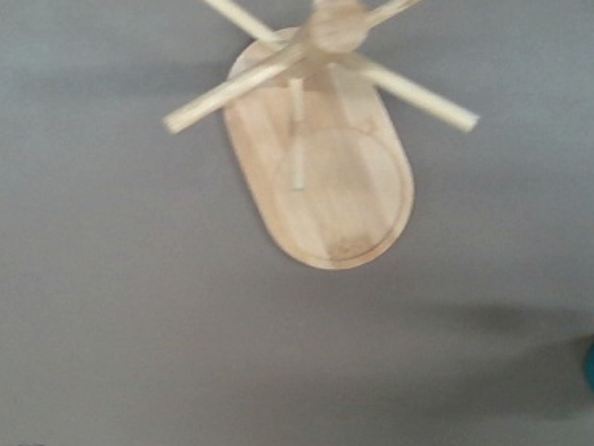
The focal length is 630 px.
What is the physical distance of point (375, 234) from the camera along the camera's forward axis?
0.574 metres

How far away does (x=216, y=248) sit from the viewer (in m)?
0.570

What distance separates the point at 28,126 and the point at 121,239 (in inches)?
4.95

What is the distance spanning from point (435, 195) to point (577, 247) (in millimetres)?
152

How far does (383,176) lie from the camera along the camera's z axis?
566 mm

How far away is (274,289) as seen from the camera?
1.910 ft

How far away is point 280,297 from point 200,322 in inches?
3.12

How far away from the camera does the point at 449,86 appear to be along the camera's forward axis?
57.1 cm

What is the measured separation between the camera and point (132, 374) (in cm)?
58.1

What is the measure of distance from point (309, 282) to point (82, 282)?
0.209m

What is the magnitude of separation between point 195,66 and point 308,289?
224mm

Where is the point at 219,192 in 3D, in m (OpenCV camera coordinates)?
(-0.070, -0.027, 0.562)

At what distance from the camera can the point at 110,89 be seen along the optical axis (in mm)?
537

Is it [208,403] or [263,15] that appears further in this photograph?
[208,403]

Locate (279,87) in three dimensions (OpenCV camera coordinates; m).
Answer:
(-0.016, -0.116, 0.542)

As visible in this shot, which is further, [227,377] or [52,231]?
[227,377]

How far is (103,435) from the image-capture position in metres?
0.588

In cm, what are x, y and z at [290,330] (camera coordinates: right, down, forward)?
(-0.7, 10.3, 59.1)

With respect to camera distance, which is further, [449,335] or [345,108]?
[449,335]

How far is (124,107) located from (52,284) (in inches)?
6.83

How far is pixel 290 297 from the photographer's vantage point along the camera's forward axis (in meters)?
0.586
